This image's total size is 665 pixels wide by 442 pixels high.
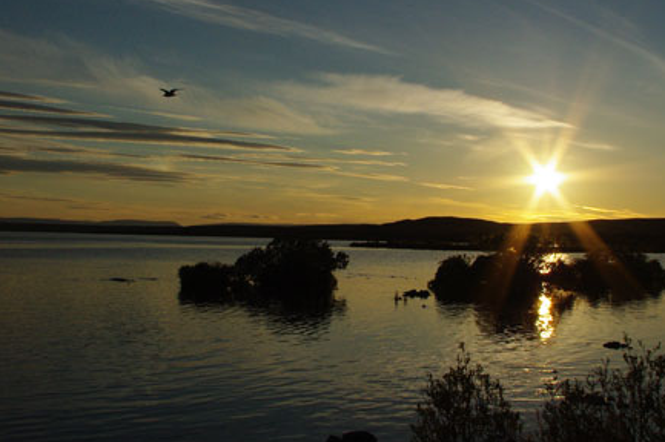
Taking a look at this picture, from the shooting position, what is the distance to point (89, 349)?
168ft

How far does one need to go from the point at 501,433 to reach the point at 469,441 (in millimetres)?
992

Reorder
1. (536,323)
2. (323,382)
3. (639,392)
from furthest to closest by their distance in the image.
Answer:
(536,323) > (323,382) > (639,392)

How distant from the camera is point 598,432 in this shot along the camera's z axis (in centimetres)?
2105

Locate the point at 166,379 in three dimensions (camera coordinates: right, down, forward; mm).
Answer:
(-9372, 8964, 42601)

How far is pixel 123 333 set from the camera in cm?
5950

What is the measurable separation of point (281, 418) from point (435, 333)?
33549 millimetres

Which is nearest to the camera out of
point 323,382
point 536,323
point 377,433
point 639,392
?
point 639,392

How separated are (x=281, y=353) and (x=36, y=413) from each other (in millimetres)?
21769

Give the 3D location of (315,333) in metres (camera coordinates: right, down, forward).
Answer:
(-1.51, 9.38, 63.93)

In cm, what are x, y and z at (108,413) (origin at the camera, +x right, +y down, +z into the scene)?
(-1022, 879, 3428)

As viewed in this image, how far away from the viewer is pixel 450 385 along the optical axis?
2413cm

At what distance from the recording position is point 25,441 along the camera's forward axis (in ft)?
96.5

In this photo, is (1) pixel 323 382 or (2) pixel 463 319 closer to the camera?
(1) pixel 323 382

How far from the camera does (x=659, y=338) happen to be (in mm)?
66014

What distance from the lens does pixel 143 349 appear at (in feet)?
172

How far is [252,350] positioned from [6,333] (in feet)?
63.5

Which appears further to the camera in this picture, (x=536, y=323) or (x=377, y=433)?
(x=536, y=323)

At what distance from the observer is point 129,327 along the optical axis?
63.2 metres

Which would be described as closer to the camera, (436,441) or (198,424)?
(436,441)

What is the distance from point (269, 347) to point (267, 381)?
40.8 ft

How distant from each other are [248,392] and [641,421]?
2290cm

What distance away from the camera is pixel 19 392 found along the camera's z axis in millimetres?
37671
